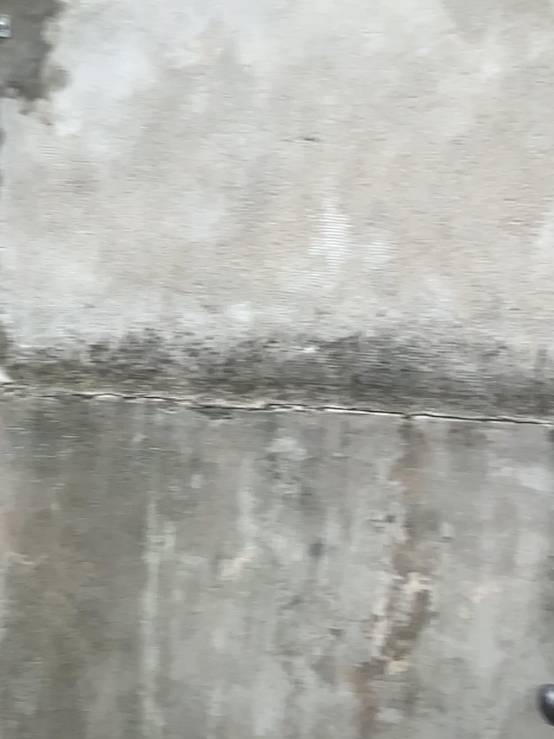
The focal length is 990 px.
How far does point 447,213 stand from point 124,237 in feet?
1.58

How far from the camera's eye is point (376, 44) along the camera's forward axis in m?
1.48

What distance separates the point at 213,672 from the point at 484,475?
49cm

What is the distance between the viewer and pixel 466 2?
4.83 feet

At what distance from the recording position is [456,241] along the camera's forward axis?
4.83ft

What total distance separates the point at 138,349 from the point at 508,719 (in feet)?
2.52

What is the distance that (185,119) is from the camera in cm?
149

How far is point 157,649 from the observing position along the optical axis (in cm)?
147

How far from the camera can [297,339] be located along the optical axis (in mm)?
1474

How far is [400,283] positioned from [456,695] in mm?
612

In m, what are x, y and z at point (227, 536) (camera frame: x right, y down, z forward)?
(-0.07, 0.25, 1.46)

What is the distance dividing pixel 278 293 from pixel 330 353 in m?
0.12

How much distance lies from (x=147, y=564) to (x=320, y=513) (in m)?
0.27

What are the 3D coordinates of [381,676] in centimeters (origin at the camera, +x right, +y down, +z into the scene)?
(15, 45, 145)

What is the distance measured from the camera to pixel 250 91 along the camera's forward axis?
1485 millimetres

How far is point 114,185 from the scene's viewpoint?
4.90 feet

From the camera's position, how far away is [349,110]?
58.3 inches

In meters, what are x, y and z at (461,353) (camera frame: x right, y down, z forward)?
(0.27, -0.02, 1.46)
